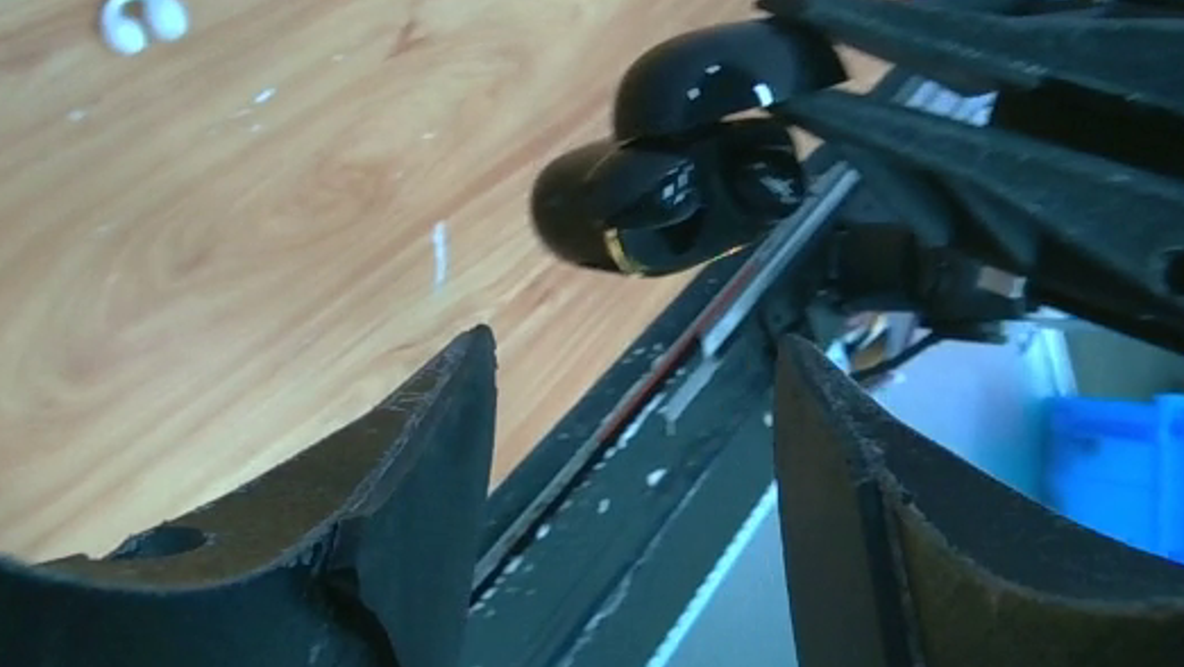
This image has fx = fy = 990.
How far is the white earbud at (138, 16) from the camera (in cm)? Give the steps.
Actual size ≈ 2.8 cm
Opposite edges: (103, 28), (183, 3)
Size in the image = √((183 - 103)² + (28 - 3)²) = 84 px
Distance = focal length · actual size / size in the image = 990 · 2.8 / 84 = 33.0 cm
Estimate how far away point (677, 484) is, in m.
0.574
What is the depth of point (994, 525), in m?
0.080
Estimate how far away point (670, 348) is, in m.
0.575
